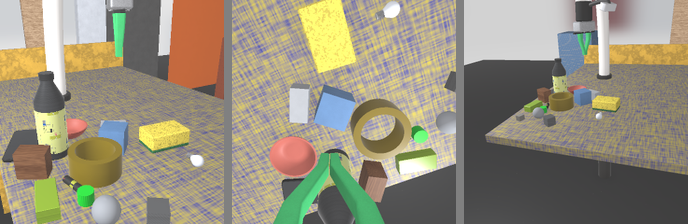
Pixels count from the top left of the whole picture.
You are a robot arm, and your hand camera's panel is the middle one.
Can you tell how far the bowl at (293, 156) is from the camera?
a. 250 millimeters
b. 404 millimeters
b
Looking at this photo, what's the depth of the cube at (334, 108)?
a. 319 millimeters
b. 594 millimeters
a
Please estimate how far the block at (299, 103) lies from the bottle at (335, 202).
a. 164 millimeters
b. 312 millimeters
a
